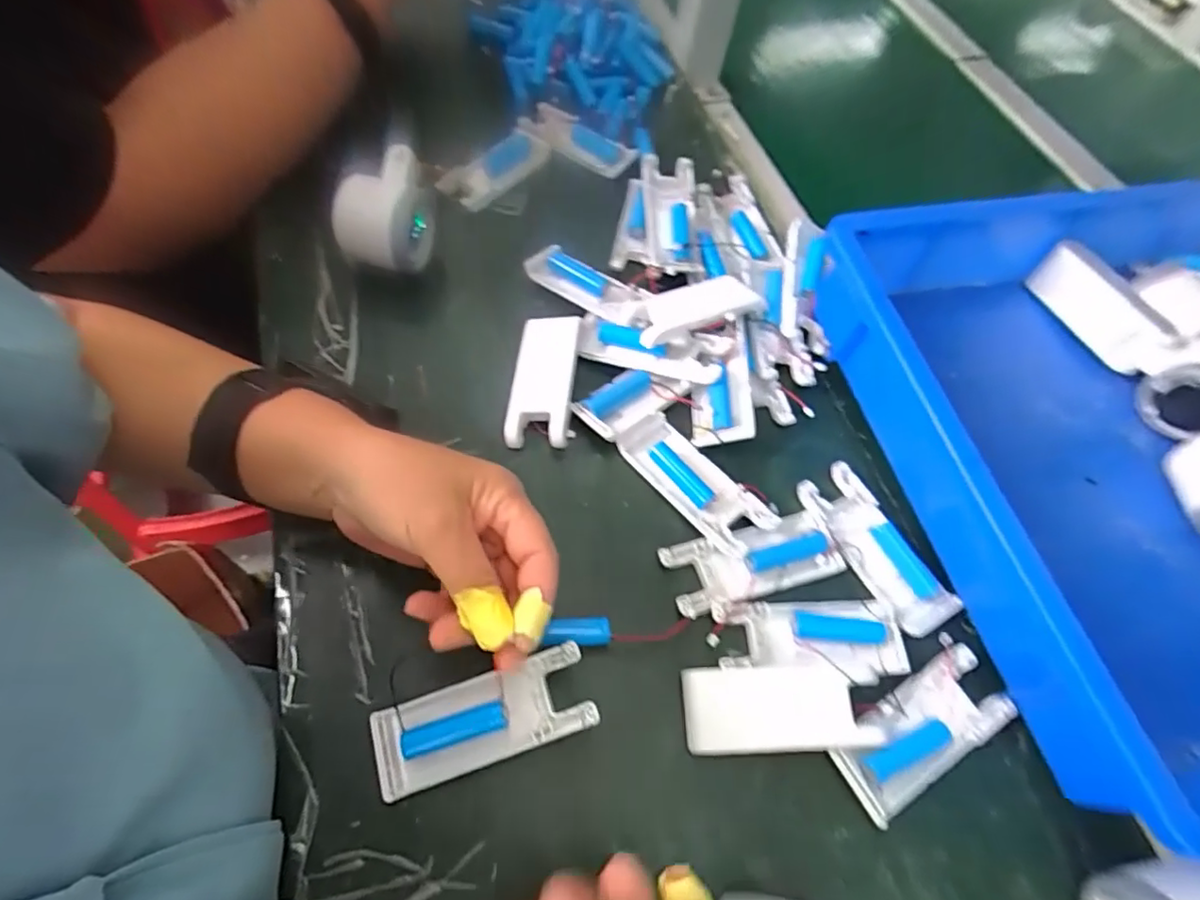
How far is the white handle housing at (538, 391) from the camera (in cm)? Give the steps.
Endpoints: (536, 318), (520, 448)
Real span ≈ 8.9 cm
Apparent span = √((536 − 520)² + (448 − 318)²) = 131 px
Focal length ≈ 590 px
Depth = focal length × real span / apparent span = 590 × 8.9 / 131 = 40.1 cm
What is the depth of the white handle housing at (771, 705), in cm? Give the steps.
Endpoints: (686, 745), (886, 736)
Real span ≈ 10.5 cm
Apparent span = √((886 − 686)² + (745 − 736)²) = 200 px
Depth = focal length × real span / apparent span = 590 × 10.5 / 200 = 31.0 cm
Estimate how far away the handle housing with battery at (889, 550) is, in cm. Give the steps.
Endpoints: (809, 481), (934, 631)
Real span ≈ 12.0 cm
Apparent span = √((934 − 809)² + (631 − 481)²) = 195 px
Depth = focal length × real span / apparent span = 590 × 12.0 / 195 = 36.3 cm
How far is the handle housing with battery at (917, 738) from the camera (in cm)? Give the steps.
Endpoints: (866, 811), (1006, 694)
Real span ≈ 9.7 cm
Apparent span = √((1006 − 866)² + (811 − 694)²) = 182 px
Depth = focal length × real span / apparent span = 590 × 9.7 / 182 = 31.4 cm
